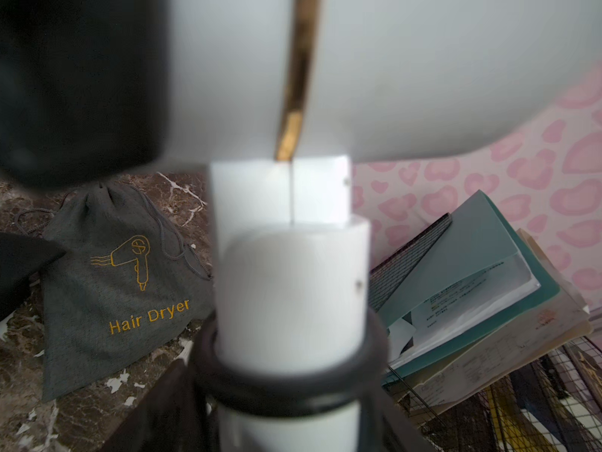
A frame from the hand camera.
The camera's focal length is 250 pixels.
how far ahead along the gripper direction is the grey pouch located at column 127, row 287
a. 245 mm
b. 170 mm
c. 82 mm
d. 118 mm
b.
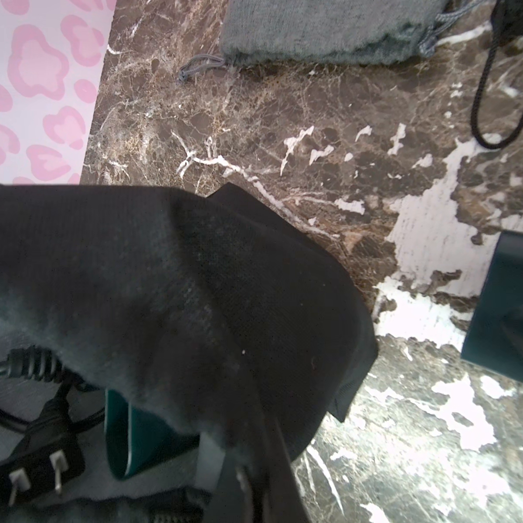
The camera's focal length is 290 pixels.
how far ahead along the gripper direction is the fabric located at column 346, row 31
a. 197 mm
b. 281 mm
a.
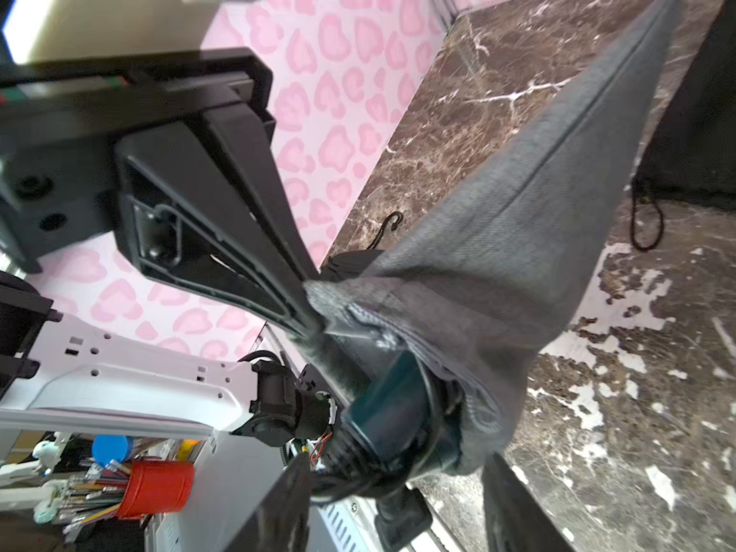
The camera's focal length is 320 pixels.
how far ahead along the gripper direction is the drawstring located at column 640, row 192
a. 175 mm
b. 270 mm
b.
